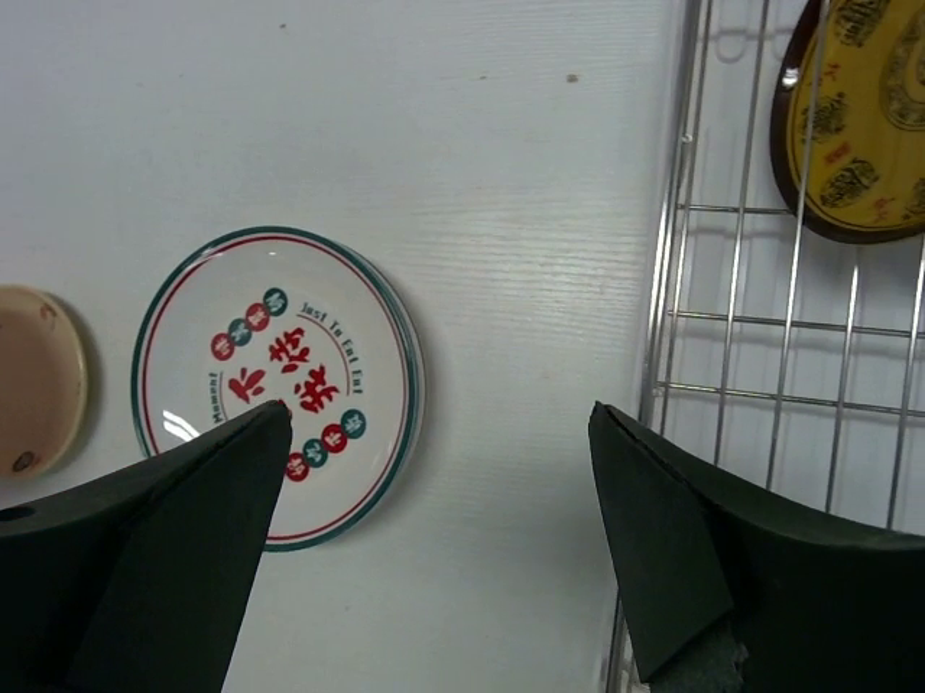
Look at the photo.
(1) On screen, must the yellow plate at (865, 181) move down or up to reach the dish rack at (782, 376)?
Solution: Down.
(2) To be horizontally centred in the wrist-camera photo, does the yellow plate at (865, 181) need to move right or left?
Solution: Left.
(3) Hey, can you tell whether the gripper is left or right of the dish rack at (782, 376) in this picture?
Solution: Left.
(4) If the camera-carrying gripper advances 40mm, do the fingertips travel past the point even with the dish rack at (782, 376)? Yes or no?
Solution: No.
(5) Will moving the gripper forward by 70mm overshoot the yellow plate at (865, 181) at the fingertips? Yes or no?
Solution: No.
